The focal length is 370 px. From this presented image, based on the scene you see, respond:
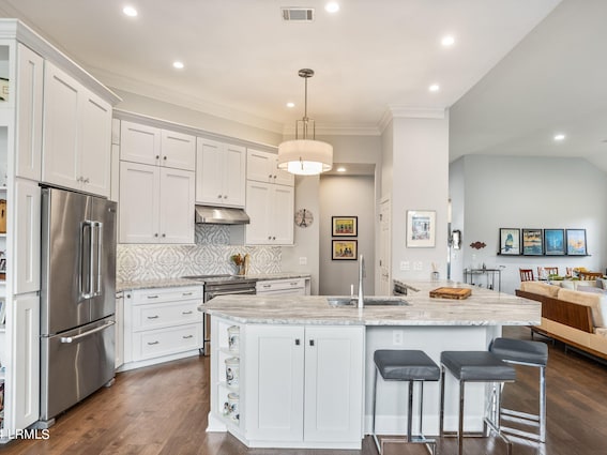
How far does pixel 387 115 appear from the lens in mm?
5281

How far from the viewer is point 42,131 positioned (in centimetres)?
279

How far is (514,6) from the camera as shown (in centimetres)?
286

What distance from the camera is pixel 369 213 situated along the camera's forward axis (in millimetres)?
7565

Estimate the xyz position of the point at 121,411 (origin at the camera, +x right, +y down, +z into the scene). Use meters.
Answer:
(-1.52, 1.54, 3.09)

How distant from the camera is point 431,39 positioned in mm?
3394

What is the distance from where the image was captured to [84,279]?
10.3 ft

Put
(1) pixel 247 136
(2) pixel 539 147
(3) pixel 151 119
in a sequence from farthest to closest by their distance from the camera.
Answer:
1. (2) pixel 539 147
2. (1) pixel 247 136
3. (3) pixel 151 119

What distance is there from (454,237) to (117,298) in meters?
7.78

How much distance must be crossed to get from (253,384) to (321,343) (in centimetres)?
55

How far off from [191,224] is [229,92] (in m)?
1.80

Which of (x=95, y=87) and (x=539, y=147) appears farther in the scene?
(x=539, y=147)

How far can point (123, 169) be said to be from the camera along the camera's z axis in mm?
4166

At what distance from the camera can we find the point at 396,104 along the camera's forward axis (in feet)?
16.2

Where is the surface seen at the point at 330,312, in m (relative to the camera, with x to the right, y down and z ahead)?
(0.19, 0.61, 2.68)

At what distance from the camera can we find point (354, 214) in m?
7.58

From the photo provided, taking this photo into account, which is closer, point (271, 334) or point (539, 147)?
point (271, 334)

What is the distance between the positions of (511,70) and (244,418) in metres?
4.74

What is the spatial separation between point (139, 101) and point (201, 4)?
2.05m

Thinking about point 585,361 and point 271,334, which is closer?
point 271,334

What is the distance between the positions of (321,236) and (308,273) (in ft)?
5.25

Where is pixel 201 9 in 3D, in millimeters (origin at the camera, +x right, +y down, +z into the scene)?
(-836, -1796, 3038)

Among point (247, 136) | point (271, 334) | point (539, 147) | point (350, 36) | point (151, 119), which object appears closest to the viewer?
point (271, 334)
